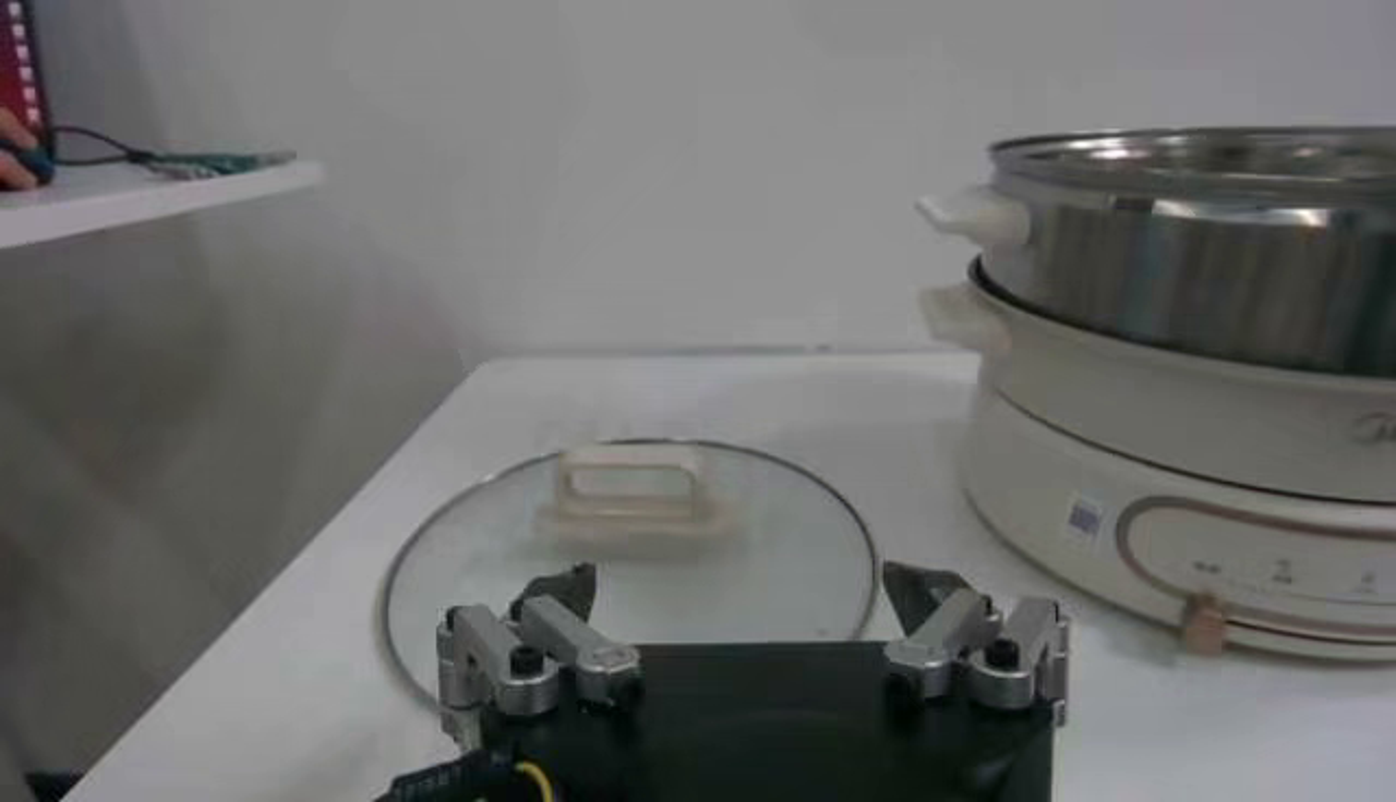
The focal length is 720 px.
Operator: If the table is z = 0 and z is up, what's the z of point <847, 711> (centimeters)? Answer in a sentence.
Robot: Point <847, 711> is 15.7 cm above the table.
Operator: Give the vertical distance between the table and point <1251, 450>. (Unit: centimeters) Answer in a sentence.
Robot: Point <1251, 450> is 11.2 cm above the table.
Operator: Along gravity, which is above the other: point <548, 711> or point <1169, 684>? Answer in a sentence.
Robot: The one that's higher is point <548, 711>.
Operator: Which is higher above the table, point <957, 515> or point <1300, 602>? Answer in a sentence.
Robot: The one that's higher is point <1300, 602>.
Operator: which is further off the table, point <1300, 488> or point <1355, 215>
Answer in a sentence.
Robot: The one that's higher is point <1355, 215>.
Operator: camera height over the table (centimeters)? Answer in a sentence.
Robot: The lens's height over the table is 26.1 cm.
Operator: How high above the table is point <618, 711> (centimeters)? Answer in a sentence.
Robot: Point <618, 711> is 15.6 cm above the table.
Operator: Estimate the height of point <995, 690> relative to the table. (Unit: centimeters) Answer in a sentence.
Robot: Relative to the table, the height of point <995, 690> is 15.8 cm.
